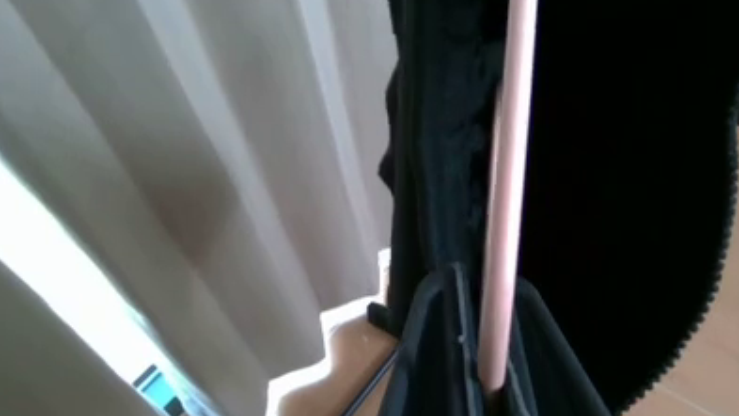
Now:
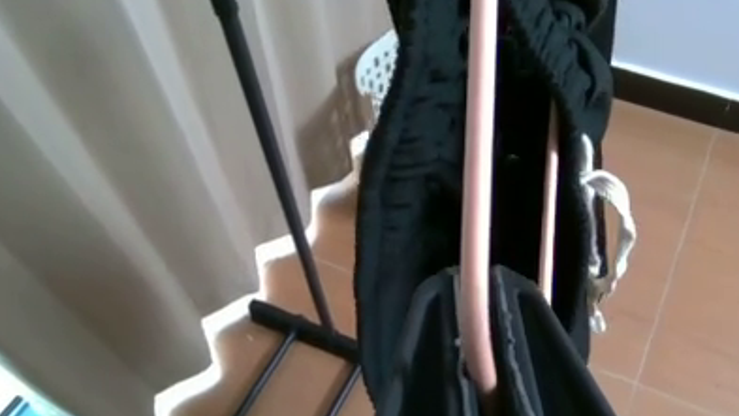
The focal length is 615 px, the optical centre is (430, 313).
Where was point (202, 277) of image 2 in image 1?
[327, 273]
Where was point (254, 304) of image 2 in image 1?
[373, 305]
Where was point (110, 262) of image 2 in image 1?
[253, 252]
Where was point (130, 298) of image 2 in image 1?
[265, 287]
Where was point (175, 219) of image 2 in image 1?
[315, 217]
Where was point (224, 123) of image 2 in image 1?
[372, 129]
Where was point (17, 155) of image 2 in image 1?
[193, 146]
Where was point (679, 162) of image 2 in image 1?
out of view
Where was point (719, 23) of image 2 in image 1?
out of view
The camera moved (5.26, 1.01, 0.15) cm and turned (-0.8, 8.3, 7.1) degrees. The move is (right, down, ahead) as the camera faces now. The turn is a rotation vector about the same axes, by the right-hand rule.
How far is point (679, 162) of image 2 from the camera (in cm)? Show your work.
Match in image 1: out of view, so can't triangulate
Depth ≈ 156.8 cm
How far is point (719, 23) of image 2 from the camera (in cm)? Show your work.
Match in image 1: out of view, so can't triangulate
Depth ≈ 144.4 cm
